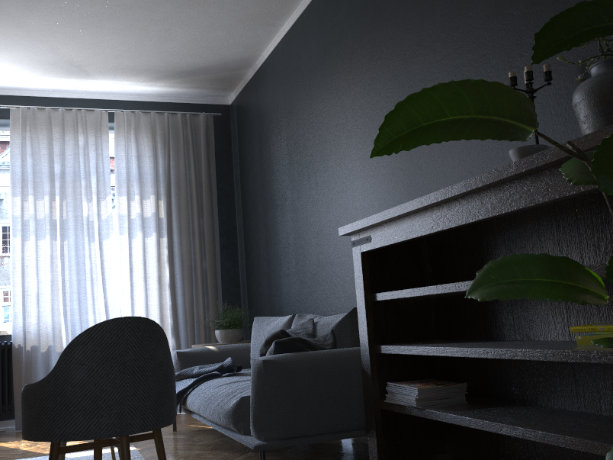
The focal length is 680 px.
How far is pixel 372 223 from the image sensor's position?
9.45ft

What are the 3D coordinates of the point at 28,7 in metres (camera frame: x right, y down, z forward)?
(-1.91, -1.53, 4.59)

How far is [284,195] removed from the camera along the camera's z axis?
534cm

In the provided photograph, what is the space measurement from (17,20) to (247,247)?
8.97 feet

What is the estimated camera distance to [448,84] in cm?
108

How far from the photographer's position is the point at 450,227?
242 cm

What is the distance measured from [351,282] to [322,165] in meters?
0.87

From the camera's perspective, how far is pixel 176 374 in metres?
4.60

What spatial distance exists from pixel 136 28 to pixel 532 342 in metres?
3.85

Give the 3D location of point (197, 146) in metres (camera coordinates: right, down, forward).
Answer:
(-1.04, -0.80, 6.46)

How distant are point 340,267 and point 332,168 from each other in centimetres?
65

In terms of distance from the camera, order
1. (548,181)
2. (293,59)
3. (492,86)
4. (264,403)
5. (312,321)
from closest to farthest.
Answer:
(492,86) → (548,181) → (264,403) → (312,321) → (293,59)

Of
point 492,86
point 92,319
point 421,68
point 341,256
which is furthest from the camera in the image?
point 92,319

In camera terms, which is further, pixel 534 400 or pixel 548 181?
pixel 534 400

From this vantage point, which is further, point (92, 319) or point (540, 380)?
point (92, 319)

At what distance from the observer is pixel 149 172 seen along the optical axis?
6.23 m

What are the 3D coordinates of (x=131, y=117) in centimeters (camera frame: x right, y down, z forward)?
(-163, -105, 624)

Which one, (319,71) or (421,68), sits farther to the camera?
(319,71)

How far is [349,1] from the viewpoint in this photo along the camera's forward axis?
4.15 m

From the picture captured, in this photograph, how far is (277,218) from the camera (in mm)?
5486

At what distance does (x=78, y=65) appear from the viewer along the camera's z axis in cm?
565

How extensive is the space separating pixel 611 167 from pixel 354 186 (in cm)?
321

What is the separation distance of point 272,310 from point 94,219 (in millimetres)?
1819
